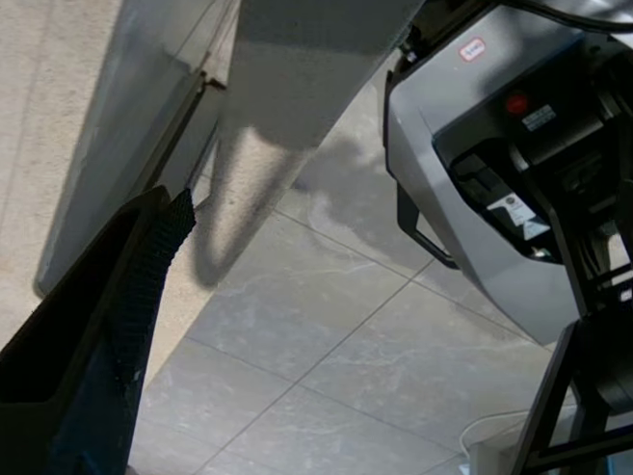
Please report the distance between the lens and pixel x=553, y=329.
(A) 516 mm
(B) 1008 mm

B

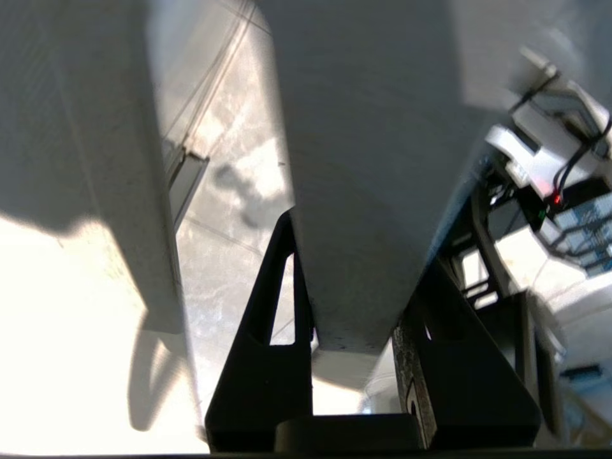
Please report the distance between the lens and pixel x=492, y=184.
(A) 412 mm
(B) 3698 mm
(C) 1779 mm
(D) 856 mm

D

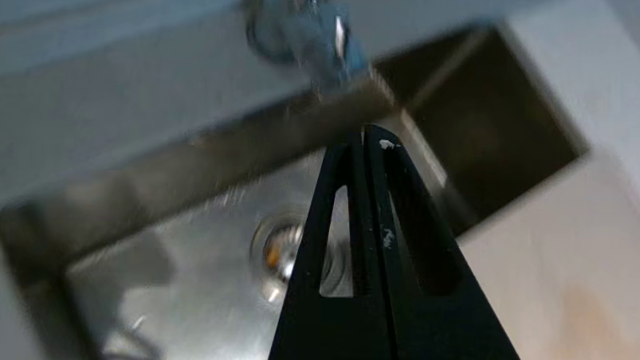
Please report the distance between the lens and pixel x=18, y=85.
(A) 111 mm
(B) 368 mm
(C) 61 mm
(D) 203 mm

B

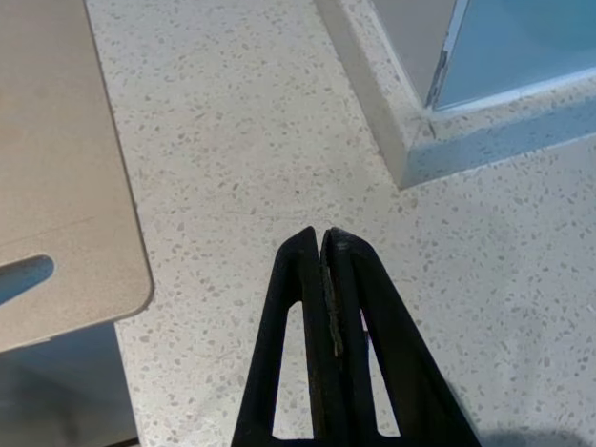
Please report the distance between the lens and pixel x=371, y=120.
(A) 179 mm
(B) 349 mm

B

